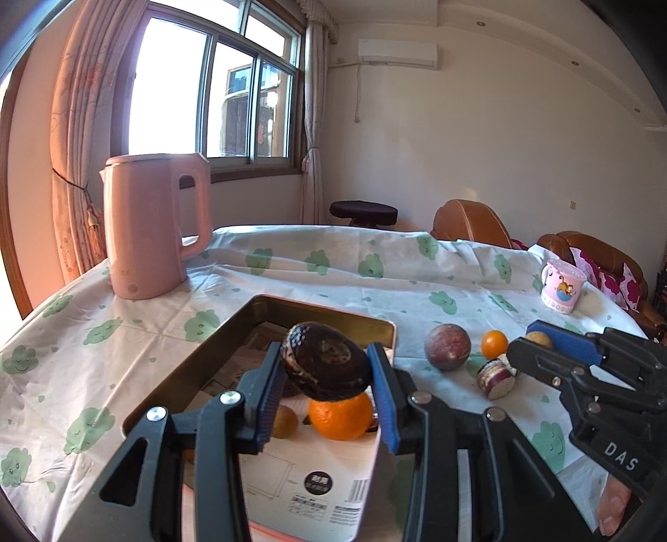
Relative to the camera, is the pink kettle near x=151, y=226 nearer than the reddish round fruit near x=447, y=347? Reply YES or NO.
NO

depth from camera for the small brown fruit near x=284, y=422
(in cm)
about 15.6 cm

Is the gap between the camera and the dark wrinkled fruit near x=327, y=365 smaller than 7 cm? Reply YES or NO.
NO

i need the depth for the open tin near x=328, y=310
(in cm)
about 24.7 cm

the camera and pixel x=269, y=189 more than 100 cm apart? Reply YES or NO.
YES

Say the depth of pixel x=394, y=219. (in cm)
about 207.2 cm

